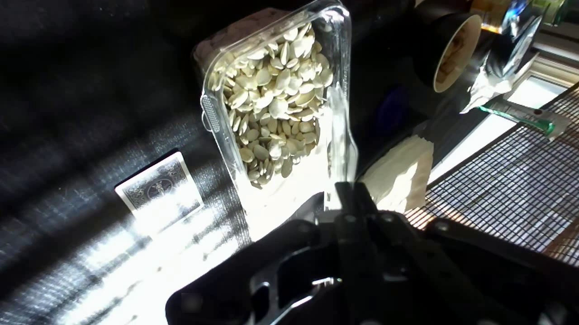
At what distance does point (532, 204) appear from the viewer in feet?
5.78

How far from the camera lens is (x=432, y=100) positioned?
2.419 ft

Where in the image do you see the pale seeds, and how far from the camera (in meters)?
[273, 104], 0.311 meters

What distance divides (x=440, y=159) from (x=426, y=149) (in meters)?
0.54

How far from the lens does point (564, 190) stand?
1.75m

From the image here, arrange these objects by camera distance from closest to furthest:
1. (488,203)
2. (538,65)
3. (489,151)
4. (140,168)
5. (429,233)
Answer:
1. (429,233)
2. (140,168)
3. (488,203)
4. (489,151)
5. (538,65)

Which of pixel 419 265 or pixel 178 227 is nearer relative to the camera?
pixel 419 265

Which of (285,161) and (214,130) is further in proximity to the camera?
(285,161)

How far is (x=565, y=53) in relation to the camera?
2.29 m

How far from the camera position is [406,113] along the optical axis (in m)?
0.66

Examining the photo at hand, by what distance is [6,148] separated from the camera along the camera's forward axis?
21.9 centimetres

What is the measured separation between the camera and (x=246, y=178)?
322mm

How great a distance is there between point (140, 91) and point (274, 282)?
215 mm

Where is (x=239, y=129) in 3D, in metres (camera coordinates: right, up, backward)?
(-0.049, 0.033, -0.309)

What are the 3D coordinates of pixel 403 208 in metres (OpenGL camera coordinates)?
(0.243, -0.096, -0.726)

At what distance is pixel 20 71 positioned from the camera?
20.1 cm

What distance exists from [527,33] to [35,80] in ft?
3.10

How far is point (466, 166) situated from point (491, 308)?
2220 mm
